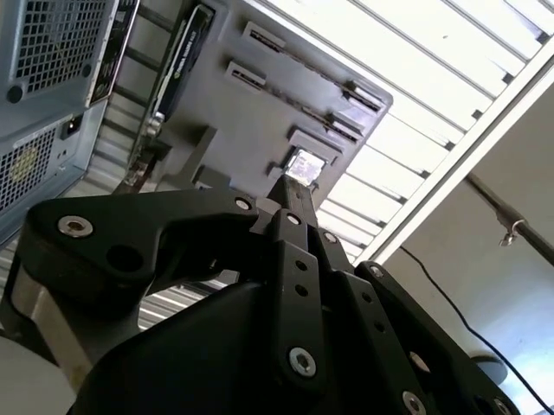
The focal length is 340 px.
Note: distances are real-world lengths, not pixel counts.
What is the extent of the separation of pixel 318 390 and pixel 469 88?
1.203 feet

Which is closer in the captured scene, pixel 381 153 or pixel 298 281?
pixel 298 281

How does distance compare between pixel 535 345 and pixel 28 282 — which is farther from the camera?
pixel 535 345

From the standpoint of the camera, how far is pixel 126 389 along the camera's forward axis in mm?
51

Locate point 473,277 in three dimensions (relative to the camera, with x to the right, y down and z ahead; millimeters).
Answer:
(890, 317, 1527)

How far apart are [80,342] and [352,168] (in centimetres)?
35.1

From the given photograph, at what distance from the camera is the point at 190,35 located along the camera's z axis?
0.25m

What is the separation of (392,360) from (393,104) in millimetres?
321

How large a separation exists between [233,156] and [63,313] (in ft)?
1.03

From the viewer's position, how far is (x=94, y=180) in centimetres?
39.7

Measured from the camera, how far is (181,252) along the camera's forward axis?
0.314ft

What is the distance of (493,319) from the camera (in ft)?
5.51

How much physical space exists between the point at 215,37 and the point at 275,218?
0.25 meters

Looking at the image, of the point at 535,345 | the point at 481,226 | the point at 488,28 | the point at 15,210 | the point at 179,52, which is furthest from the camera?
the point at 535,345

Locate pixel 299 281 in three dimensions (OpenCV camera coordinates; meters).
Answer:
(0.006, 0.018, 0.084)

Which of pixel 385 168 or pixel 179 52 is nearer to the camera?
pixel 179 52

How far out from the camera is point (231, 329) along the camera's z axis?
7.1cm

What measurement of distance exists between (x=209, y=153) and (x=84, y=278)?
31.5cm

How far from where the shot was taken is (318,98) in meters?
0.34

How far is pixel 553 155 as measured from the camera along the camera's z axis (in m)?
1.06

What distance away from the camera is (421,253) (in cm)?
145.1

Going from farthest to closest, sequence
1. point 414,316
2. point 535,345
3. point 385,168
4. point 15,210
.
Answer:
1. point 535,345
2. point 385,168
3. point 15,210
4. point 414,316

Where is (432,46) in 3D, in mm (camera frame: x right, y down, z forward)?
(146, -151, 318)
